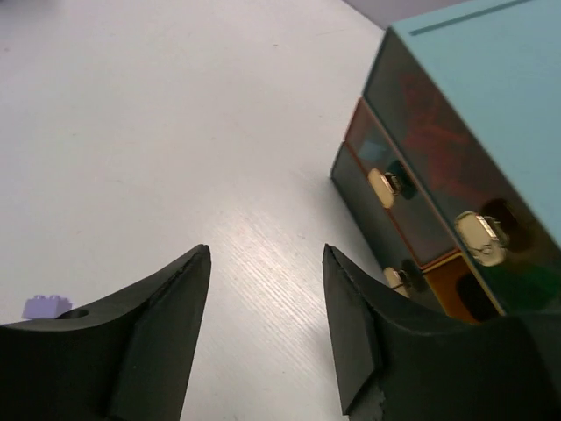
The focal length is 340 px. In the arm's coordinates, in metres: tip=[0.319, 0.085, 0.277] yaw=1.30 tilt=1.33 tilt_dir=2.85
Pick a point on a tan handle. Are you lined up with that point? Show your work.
Tan handle: pixel (387, 184)
Spot straight below the gripper: (255, 328)
Offset right in the image ≈ 0.113 m
Offset up in the image ≈ 0.112 m
Image right, in the arm's axes = (cos(yaw), sin(yaw)) = (cos(1.30), sin(1.30)) = (0.267, 0.964)
Image up, in the arm's axes = (-sin(yaw), cos(yaw)) = (-0.964, 0.267)
Move = offset right × image right + offset up × image up = 0.113 × (0.267, 0.964) + 0.112 × (-0.964, 0.267) = (-0.078, 0.139) m
Goal = tip + move = (0.319, 0.085) + (-0.078, 0.139) = (0.241, 0.224) m
Length of the move = √((-0.078)² + 0.139²) = 0.159 m
Lined up (within 0.02 m)? 0.159 ≥ 0.02, so no
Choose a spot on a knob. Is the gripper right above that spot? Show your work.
Knob: pixel (479, 231)
Spot straight below the gripper: (255, 328)
Offset right in the image ≈ 0.143 m
Offset up in the image ≈ 0.039 m
Image right, in the arm's axes = (cos(yaw), sin(yaw)) = (cos(1.30), sin(1.30)) = (0.267, 0.964)
Image up, in the arm's axes = (-sin(yaw), cos(yaw)) = (-0.964, 0.267)
Move = offset right × image right + offset up × image up = 0.143 × (0.267, 0.964) + 0.039 × (-0.964, 0.267) = (0.001, 0.148) m
Goal = tip + move = (0.319, 0.085) + (0.001, 0.148) = (0.320, 0.233) m
Length of the move = √(0.001² + 0.148²) = 0.148 m
Lined up (within 0.02 m)? 0.148 ≥ 0.02, so no
